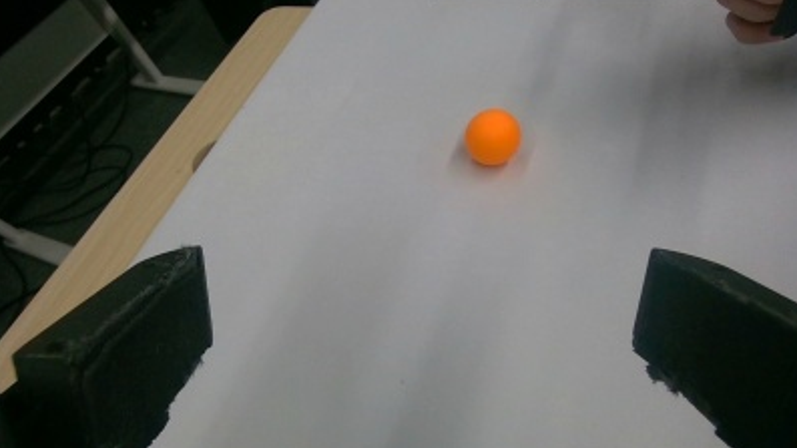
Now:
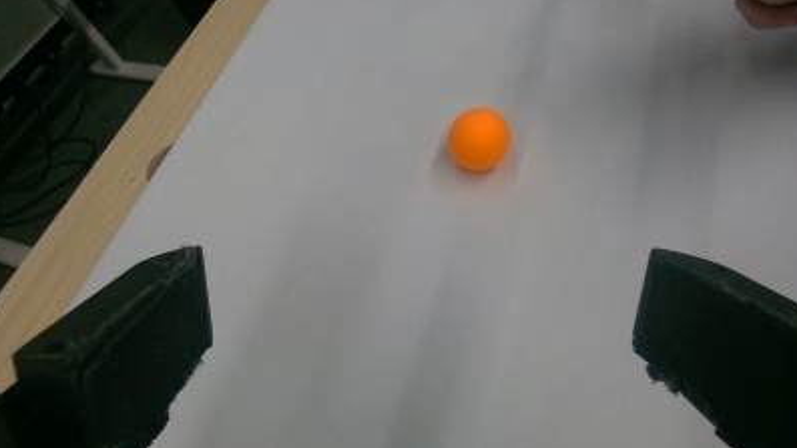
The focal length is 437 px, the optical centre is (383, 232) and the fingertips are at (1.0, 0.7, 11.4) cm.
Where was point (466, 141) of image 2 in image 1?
[481, 138]
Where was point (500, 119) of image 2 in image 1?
[513, 119]
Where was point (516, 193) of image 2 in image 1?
[526, 186]
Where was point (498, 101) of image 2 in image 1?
[511, 103]
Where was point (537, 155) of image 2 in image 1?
[545, 152]
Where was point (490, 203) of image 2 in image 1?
[502, 195]
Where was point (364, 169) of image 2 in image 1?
[388, 165]
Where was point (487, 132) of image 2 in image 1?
[500, 130]
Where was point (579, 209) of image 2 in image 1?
[582, 202]
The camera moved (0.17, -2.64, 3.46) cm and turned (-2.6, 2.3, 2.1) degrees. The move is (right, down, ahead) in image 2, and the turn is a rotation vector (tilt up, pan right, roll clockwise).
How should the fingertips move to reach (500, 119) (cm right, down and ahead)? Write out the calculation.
In image 1: (513, 119)
Lens distortion: small
Corrected for the turn = (513, 119) rotated by (2.6, -2.3, -2.1) degrees = (491, 95)
Shift in y = 95 - 119 = -24 px
Pixels from centre = 95 - 232 = -137 px
Depth = (focal length * move down - pixels from centre * move ahead) / shift = (437 * (-2.64) - (-137) * 3.46) / (-24) = (-1153.68 - (-474.02)) / (-24) = -679.66 / (-24) = 28.3 cm
Right of the camera = (x - centre x) * depth / focal length = (500 - 383) * 28.3 / 437 = 7.6 cm
Down from the camera = (y - centre y) * depth / focal length = (119 - 232) * 28.3 / 437 = -7.3 cm
From the fingertips = (right, down, depth) - fingertips = (7.6, -7.3, 28.3) - (1.0, 0.7, 11.4) = (6.6, -8.0, 16.9) cm
If I closed now, would that point be between the fingertips? no
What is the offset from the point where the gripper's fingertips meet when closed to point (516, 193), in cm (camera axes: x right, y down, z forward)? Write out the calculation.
In image 1: (526, 186)
Lens distortion: small
Corrected for the turn = (526, 186) rotated by (2.6, -2.3, -2.1) degrees = (505, 162)
Shift in y = 162 - 193 = -31 px
Pixels from centre = 162 - 232 = -70 px
Depth = (focal length * move down - pixels from centre * move ahead) / shift = (437 * (-2.64) - (-70) * 3.46) / (-31) = (-1153.68 - (-242.2)) / (-31) = -911.48 / (-31) = 29.4 cm
Right of the camera = (x - centre x) * depth / focal length = (516 - 383) * 29.4 / 437 = 8.9 cm
Down from the camera = (y - centre y) * depth / focal length = (193 - 232) * 29.4 / 437 = -2.6 cm
From the fingertips = (right, down, depth) - fingertips = (8.9, -2.6, 29.4) - (1.0, 0.7, 11.4) = (7.9, -3.3, 18.0) cm
If I closed now, would that point be between the fingertips? no
